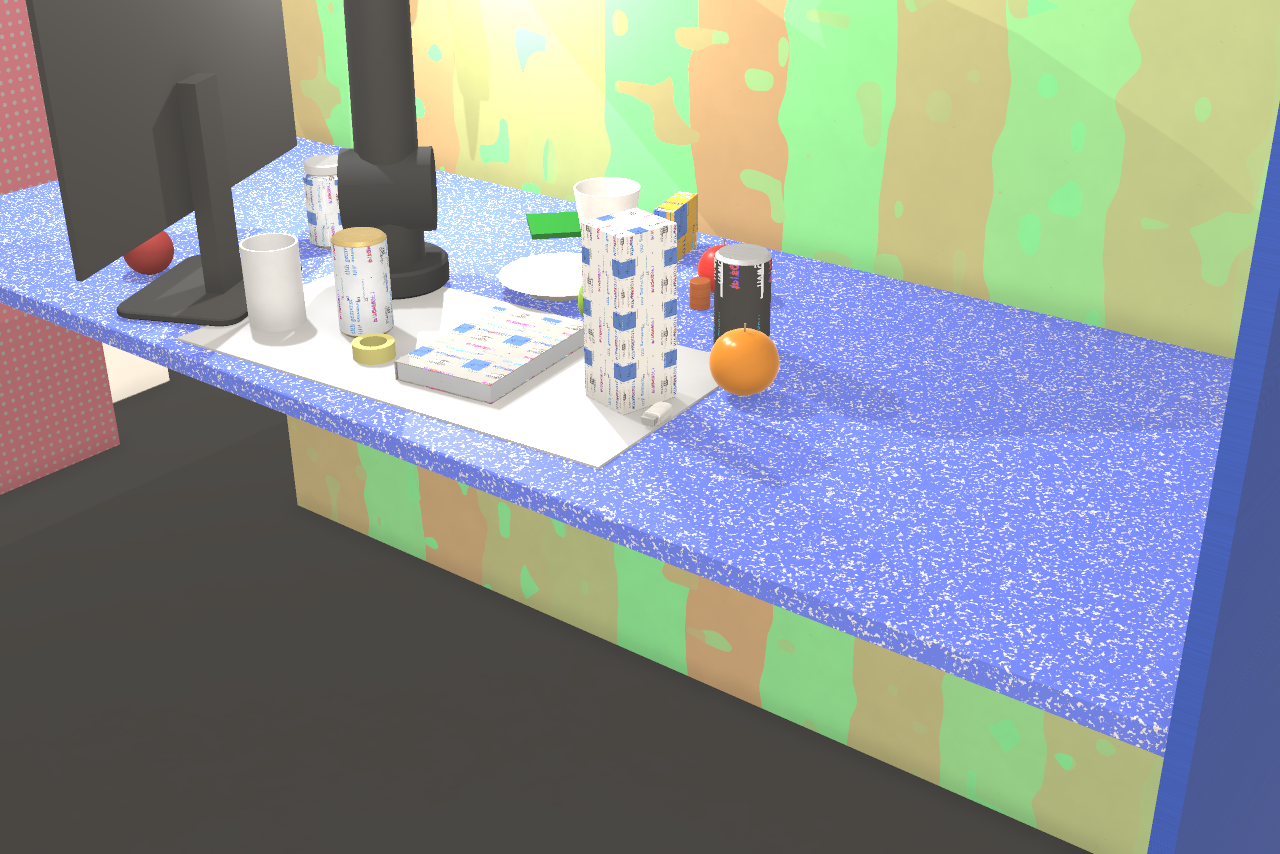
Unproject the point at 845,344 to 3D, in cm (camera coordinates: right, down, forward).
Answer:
(24.6, -9.9, 182.6)

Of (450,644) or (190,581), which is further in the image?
(190,581)

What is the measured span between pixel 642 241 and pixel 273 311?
0.53 metres

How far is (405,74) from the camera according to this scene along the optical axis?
6.259 feet

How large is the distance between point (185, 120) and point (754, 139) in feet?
2.44

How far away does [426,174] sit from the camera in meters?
1.92

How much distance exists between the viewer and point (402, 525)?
9.513 ft

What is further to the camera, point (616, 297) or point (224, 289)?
point (224, 289)

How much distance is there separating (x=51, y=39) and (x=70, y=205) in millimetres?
176

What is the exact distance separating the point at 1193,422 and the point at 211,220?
3.908 feet

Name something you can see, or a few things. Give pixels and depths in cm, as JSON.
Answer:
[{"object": "ball", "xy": [151, 255], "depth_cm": 202.4}]

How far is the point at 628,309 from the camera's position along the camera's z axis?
1.60 metres

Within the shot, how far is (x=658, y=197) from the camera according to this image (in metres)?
2.23

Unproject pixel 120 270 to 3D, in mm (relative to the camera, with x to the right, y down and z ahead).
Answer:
(-707, -213, 2079)

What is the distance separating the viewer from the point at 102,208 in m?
1.72

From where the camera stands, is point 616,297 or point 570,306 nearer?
point 616,297

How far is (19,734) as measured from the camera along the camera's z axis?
2.43 meters

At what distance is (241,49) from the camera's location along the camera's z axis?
2001 mm
